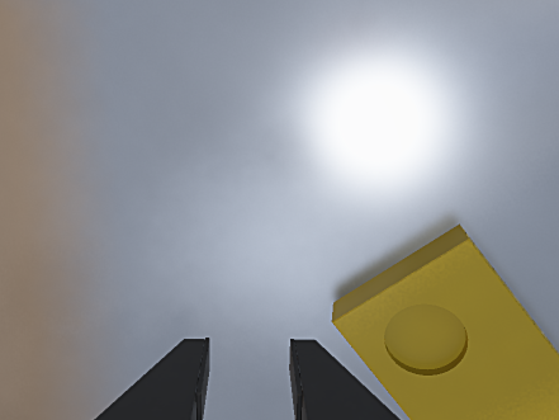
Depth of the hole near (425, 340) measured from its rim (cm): 0.5
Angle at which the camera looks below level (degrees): 70
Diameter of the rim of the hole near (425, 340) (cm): 3.8
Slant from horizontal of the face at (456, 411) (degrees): 0
